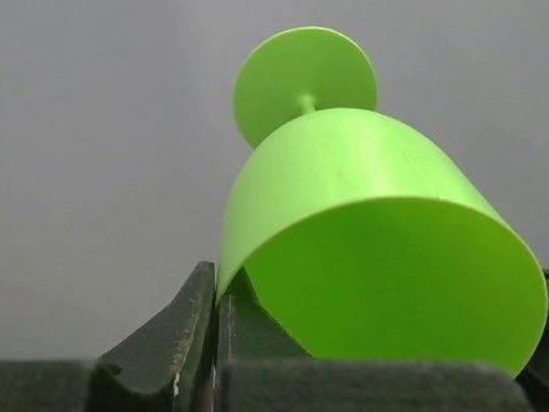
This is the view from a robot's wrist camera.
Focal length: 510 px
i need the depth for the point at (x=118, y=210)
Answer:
26.6 in.
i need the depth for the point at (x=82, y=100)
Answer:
25.7 in.
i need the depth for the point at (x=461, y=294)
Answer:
6.1 in.
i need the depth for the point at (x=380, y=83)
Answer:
24.5 in.
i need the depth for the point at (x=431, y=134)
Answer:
24.7 in.
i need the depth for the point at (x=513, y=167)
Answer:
24.8 in.
